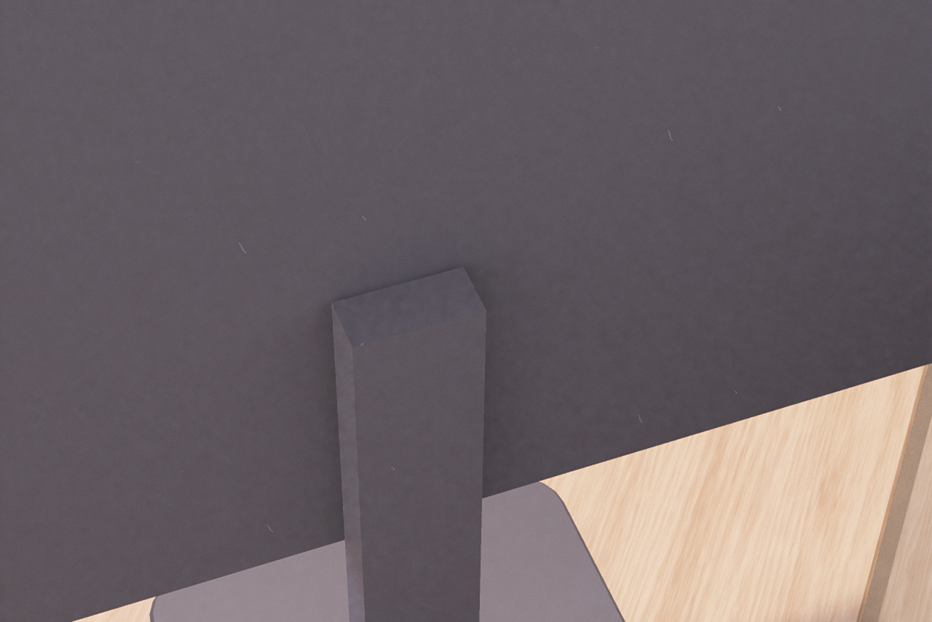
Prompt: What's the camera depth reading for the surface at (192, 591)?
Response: Maybe 108.1 cm.

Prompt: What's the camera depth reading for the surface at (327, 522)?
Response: Maybe 95.1 cm.

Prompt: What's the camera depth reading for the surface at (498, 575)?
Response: Maybe 108.9 cm.

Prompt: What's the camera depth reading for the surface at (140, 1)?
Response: Maybe 71.0 cm.

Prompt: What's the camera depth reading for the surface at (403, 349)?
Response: Maybe 84.3 cm.

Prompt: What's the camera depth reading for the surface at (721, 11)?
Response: Maybe 81.3 cm.

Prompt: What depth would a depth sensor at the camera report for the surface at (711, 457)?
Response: Close to 115.3 cm.

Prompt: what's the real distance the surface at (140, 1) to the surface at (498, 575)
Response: approx 46.2 cm

